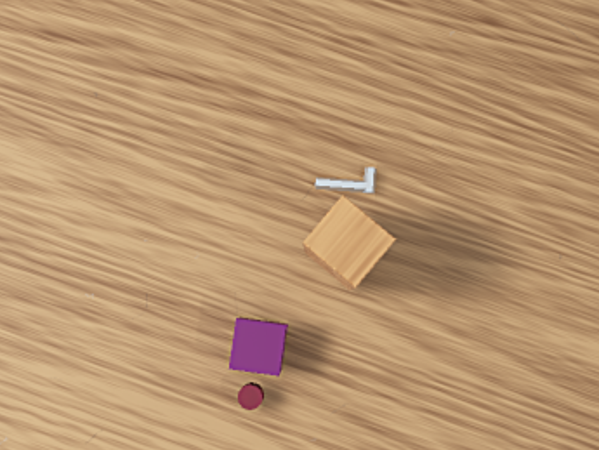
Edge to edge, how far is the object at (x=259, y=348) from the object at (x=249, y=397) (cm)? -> 1.1
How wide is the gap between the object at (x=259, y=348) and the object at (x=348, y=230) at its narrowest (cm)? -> 5.0
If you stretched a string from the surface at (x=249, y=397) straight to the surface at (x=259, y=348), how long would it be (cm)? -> 4.1
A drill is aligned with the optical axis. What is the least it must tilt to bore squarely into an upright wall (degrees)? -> 84
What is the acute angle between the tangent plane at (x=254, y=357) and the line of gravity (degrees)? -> 90
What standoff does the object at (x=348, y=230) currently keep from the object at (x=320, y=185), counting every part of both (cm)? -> 1.7
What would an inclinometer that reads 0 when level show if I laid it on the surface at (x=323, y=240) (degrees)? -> 0
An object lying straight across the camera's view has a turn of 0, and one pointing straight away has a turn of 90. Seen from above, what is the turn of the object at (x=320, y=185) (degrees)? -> 4
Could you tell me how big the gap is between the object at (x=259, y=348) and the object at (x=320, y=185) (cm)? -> 10.6
